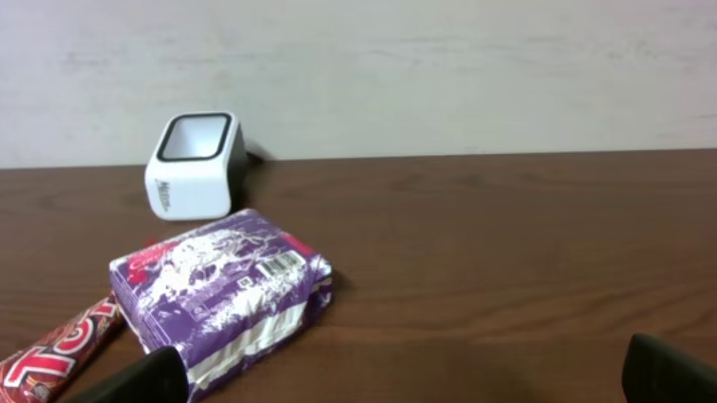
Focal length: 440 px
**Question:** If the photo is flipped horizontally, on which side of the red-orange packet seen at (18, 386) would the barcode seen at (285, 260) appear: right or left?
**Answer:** Left.

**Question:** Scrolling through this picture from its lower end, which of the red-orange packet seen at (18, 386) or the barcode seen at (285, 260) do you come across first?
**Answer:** The red-orange packet.

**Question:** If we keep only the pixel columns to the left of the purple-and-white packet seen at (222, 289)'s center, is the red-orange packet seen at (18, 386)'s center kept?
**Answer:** Yes.

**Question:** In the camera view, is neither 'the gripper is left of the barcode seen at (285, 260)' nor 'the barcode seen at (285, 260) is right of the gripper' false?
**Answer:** No.

